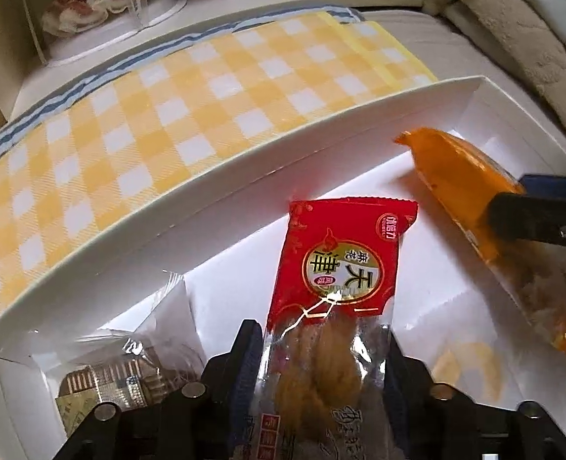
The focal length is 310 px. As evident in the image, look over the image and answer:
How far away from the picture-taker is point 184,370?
11.6 centimetres

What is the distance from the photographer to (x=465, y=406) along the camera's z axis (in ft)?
0.22

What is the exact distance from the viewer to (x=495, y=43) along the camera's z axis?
26.9cm

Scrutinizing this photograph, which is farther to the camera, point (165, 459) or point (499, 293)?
point (499, 293)

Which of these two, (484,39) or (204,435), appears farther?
(484,39)

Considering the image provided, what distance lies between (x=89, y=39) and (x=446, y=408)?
12.39 inches

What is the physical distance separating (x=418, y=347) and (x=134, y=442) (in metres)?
0.12

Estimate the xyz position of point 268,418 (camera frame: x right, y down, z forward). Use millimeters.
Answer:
(-6, 64, 97)

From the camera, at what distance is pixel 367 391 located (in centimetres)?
10.0

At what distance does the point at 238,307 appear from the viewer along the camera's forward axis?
139mm

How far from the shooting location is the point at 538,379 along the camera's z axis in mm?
116

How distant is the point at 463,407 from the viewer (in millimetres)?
68

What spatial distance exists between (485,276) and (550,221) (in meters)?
0.06

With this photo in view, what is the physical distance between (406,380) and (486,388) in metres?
0.08

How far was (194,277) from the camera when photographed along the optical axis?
0.15 meters

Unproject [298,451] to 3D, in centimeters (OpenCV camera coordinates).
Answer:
(0.4, 7.5, 9.2)

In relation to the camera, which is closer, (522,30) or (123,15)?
(123,15)

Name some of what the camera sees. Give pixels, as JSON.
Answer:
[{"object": "red snack packet", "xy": [340, 282]}, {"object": "white cardboard box", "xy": [213, 201]}, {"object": "yellow checked cloth", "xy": [112, 115]}]
